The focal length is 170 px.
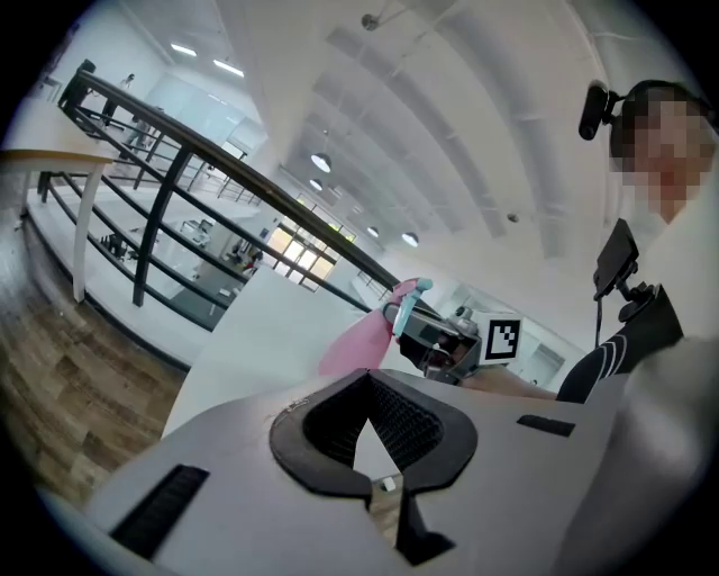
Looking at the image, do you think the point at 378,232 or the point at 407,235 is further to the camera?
the point at 378,232

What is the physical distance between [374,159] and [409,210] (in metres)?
2.23

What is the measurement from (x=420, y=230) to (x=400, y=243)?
113.6cm

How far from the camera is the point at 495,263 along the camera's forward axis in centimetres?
380.0

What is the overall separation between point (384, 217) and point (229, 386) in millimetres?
7553

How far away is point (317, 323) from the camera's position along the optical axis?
1.770ft

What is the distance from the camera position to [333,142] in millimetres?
4301

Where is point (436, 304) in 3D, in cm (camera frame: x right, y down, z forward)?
(221.0, 51.3, 483.7)

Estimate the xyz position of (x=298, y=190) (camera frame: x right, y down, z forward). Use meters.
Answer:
(-2.832, -4.254, 6.634)

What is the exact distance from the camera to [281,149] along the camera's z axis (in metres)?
4.36

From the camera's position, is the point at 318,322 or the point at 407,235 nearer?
the point at 318,322

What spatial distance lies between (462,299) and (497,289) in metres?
2.04

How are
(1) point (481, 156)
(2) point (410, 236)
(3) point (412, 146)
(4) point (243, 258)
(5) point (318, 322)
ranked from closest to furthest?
1. (5) point (318, 322)
2. (1) point (481, 156)
3. (3) point (412, 146)
4. (2) point (410, 236)
5. (4) point (243, 258)

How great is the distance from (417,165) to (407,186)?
3.125 feet

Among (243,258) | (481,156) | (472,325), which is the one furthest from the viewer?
(243,258)

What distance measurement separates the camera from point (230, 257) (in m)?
6.30

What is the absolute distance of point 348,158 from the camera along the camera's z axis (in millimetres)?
4727

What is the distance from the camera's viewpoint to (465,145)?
2.30m

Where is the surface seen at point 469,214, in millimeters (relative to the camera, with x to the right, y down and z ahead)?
(2902, -1992, 3991)

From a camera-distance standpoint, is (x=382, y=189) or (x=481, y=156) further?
(x=382, y=189)

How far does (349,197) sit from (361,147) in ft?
7.79

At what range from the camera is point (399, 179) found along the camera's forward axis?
4.51 m

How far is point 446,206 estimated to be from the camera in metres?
4.38
